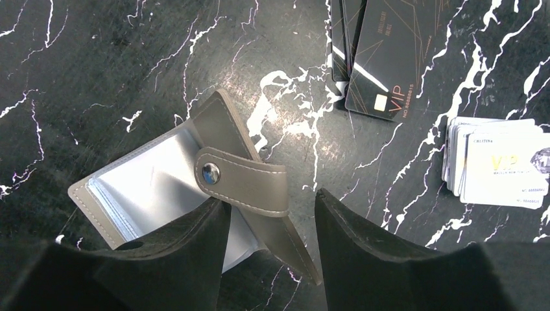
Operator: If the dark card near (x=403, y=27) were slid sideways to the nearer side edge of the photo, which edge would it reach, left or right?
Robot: right
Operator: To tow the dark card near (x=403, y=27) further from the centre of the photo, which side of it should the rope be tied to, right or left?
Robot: right
